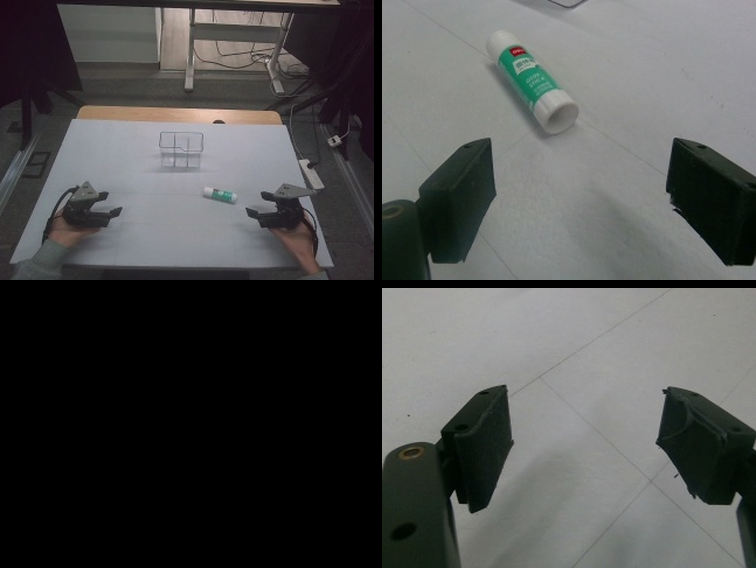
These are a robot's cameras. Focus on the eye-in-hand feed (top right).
**Question:** How far off is the green-and-white glue stick at (533, 80) from whoever took this picture?
**Answer:** 6.4 inches

**Question:** How far off is point (390, 127) from whoever took this picture?
**Answer:** 7.0 inches

**Question:** How far off is point (499, 111) from whoever took this picture?
**Answer:** 7.1 inches

